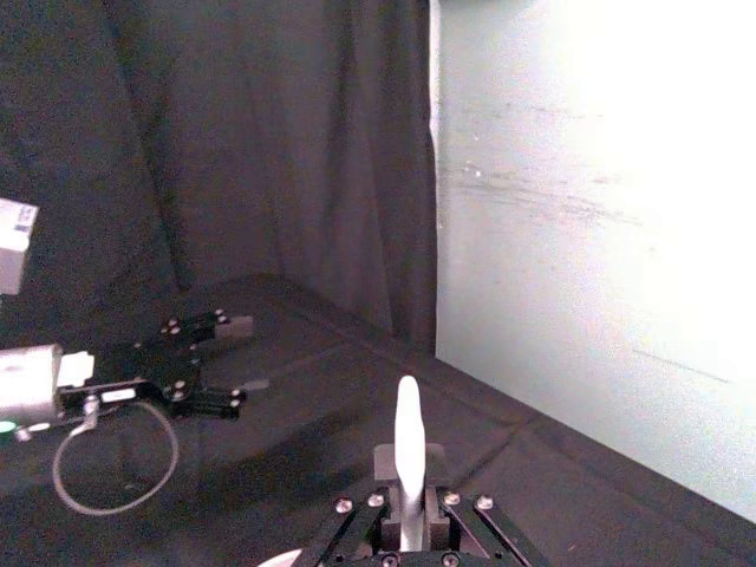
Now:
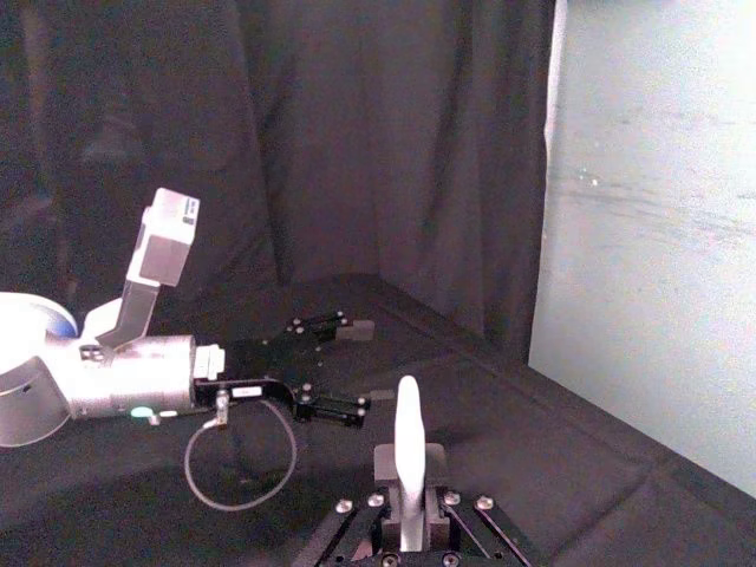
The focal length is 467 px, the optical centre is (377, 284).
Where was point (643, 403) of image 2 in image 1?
[536, 374]
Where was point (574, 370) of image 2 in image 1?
[477, 350]
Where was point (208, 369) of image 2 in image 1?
[75, 376]
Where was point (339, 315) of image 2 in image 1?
[218, 314]
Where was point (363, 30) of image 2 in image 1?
[243, 32]
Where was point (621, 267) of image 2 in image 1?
[507, 251]
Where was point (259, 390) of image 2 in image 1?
[132, 392]
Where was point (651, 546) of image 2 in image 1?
[512, 496]
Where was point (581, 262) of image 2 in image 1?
[474, 249]
